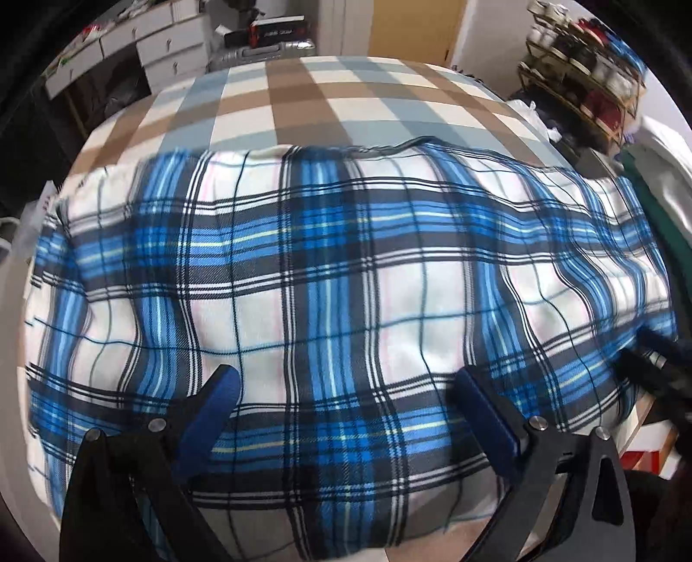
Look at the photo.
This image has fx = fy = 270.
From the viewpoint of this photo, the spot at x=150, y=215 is 11.4 cm away.
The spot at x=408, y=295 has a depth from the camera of 12.2 cm.
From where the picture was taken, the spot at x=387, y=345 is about 11.7 cm away.
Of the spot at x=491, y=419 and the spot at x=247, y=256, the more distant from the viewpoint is the spot at x=247, y=256.
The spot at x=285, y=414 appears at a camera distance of 10.4 cm.
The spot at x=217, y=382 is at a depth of 8.9 cm.
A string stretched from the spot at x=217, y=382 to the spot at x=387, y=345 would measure 7.4 cm.
